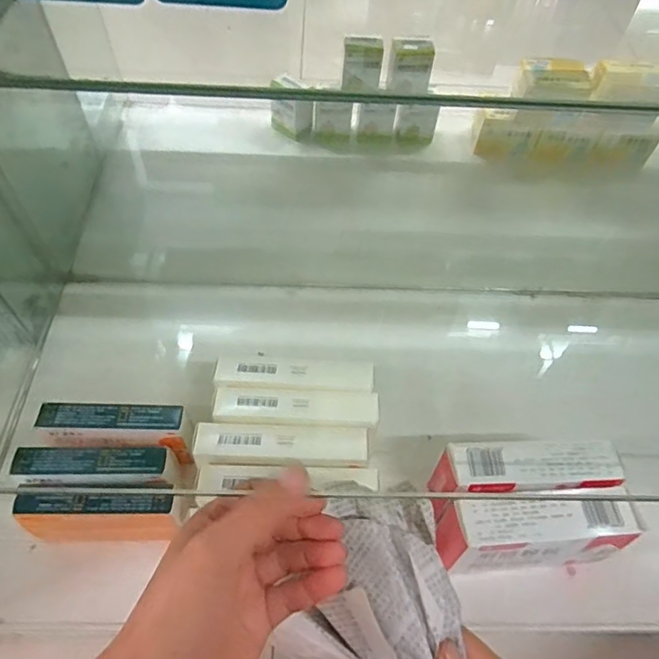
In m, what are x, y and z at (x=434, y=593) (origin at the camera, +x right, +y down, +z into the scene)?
(0.062, 0.156, 0.315)

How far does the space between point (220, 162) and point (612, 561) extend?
0.761 m

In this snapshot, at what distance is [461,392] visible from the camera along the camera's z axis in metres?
0.674

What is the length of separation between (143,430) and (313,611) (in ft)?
0.838

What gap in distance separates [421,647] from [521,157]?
78.5 cm

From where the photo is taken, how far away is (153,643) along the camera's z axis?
218 millimetres

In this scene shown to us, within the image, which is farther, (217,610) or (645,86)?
(645,86)

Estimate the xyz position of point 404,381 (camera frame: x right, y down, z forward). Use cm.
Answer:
(9.4, 6.6, 66.9)

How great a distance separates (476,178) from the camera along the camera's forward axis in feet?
2.916

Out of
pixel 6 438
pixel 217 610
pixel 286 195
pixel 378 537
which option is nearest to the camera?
pixel 217 610

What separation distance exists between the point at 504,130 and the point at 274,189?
0.382 m

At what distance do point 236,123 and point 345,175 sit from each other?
0.221 metres

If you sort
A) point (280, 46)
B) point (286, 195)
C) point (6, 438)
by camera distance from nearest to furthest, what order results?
point (6, 438) < point (286, 195) < point (280, 46)

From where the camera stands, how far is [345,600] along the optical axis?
318 millimetres

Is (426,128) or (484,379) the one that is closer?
(484,379)

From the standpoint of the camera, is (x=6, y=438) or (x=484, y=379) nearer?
(x=6, y=438)

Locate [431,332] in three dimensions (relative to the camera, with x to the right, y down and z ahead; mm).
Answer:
(134, 4, 697)

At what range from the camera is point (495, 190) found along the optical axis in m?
0.907

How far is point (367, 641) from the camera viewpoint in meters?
0.315

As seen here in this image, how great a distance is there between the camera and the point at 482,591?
0.534 meters

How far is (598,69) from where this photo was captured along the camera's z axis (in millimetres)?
799

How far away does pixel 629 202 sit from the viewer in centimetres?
89.7

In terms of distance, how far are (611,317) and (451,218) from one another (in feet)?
1.027
